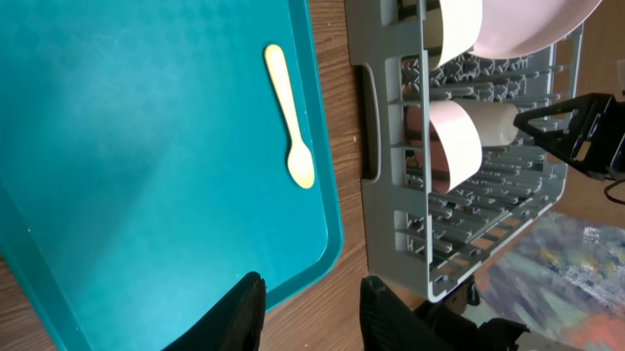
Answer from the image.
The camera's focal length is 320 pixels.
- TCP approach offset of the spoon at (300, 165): 26 centimeters
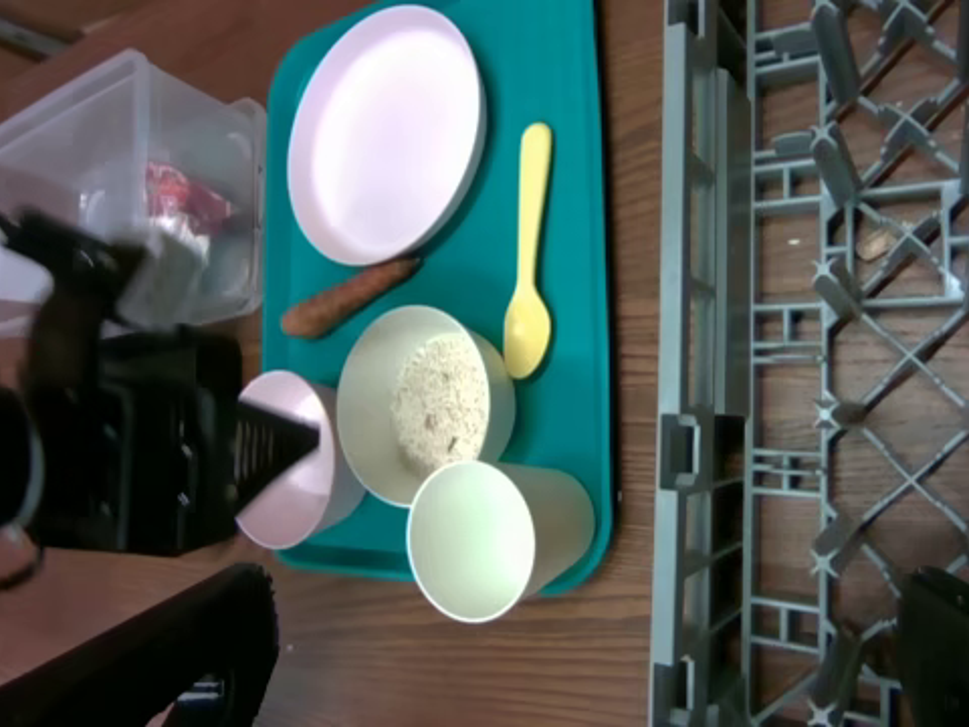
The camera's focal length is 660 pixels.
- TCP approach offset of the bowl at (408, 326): 31 centimeters
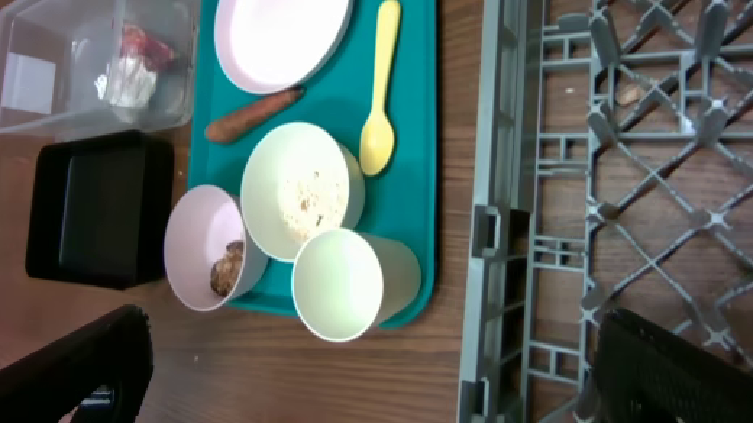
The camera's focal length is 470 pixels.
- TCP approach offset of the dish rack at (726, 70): 21 centimeters
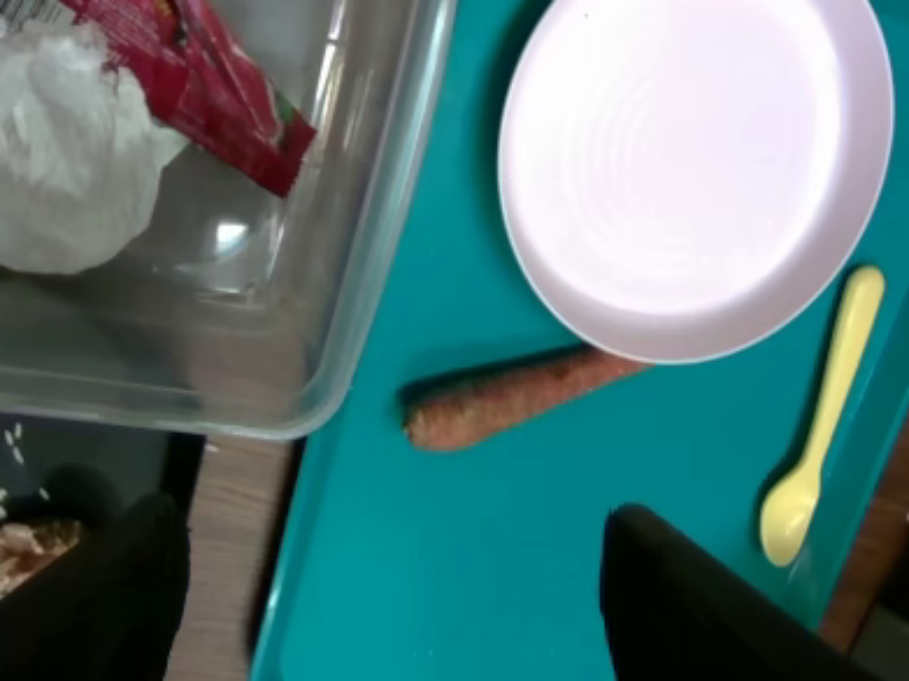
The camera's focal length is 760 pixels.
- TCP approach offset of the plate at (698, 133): 26 centimeters
